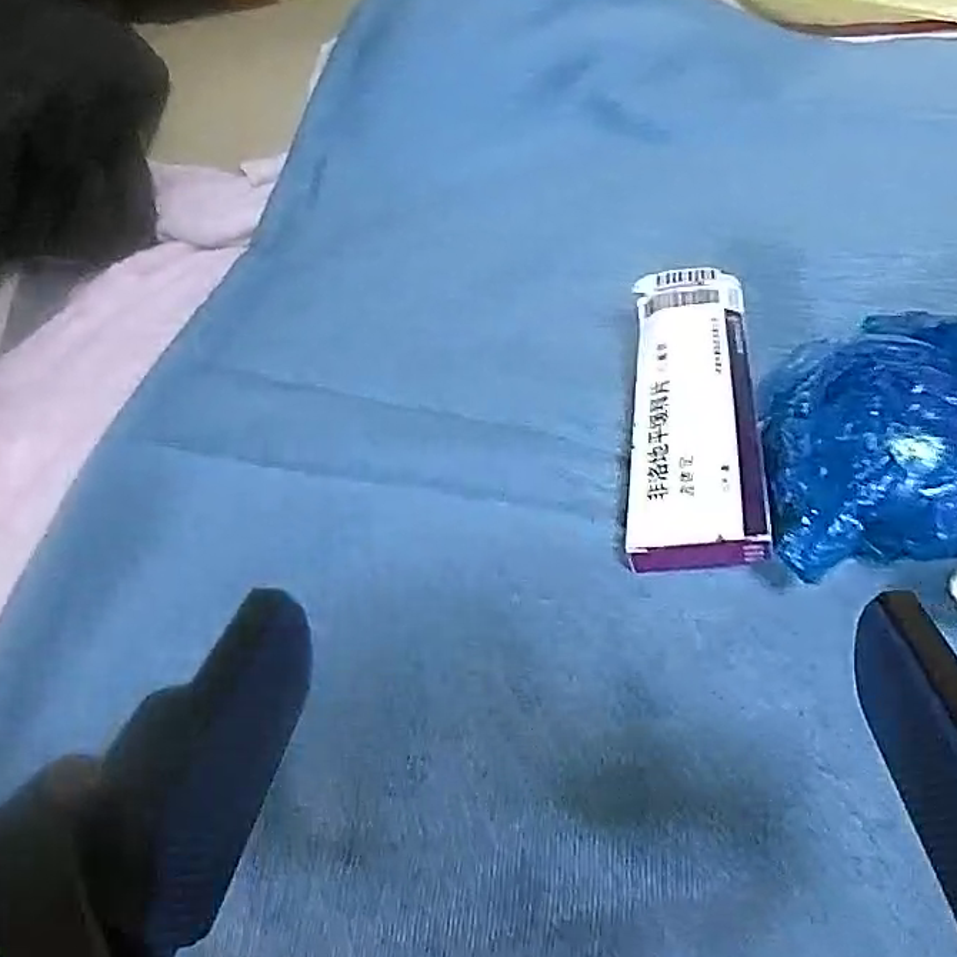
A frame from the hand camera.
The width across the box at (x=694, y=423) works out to 0.043 metres.
